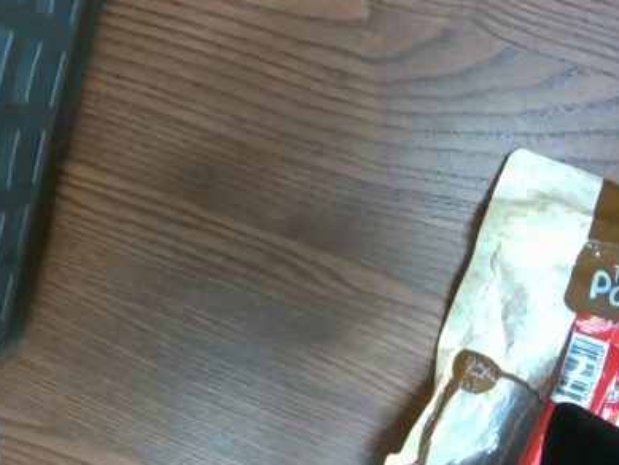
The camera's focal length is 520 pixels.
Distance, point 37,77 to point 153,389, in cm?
The 3D distance between point 37,77 and point 153,389 comes to 18.0 cm.
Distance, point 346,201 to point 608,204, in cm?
The 3D distance between point 346,201 and point 608,204 comes to 12.0 cm.
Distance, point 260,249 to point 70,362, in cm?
The 3D distance between point 260,249 and point 70,362 comes to 13.6 cm.
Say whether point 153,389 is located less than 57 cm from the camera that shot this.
yes
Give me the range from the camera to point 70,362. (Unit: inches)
Point 70,362 sits 11.6 in from the camera.
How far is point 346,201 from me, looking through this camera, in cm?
The distance from the camera to point 346,201 is 26.8 cm.
